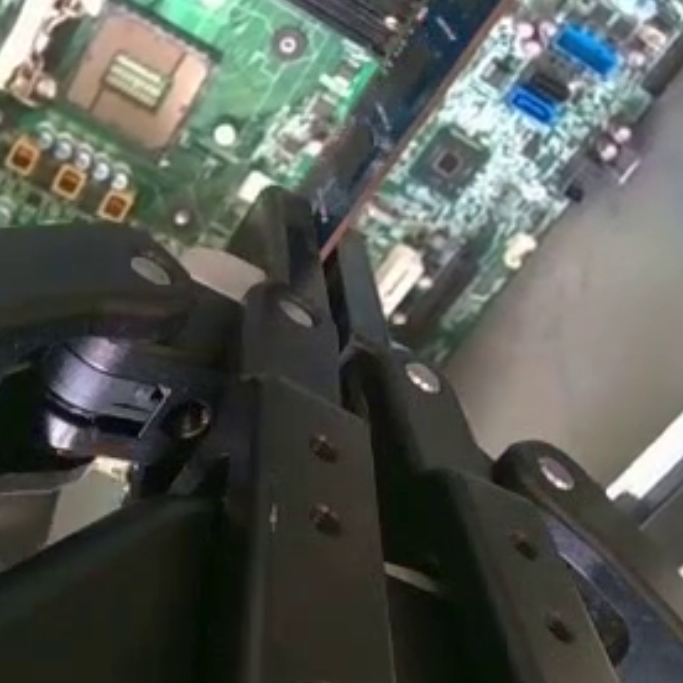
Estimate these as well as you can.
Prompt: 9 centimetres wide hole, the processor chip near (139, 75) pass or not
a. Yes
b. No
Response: a.

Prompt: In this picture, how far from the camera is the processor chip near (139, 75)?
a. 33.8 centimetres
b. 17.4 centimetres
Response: a.

